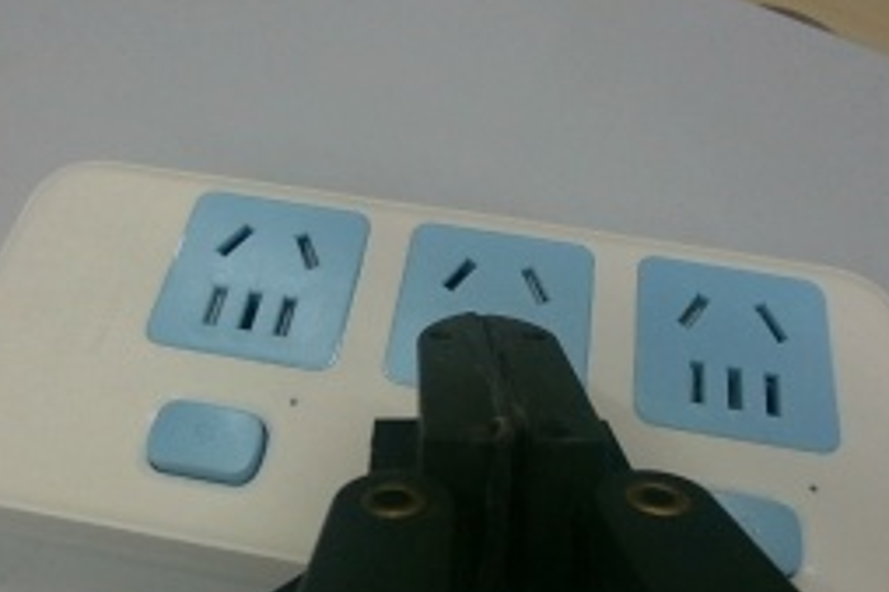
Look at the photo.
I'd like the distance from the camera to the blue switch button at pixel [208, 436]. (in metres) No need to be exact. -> 0.12 m
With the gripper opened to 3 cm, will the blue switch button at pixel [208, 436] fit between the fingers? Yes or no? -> Yes
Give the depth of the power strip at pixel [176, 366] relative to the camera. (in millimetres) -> 128 mm
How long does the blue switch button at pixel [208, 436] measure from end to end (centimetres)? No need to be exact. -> 2 cm
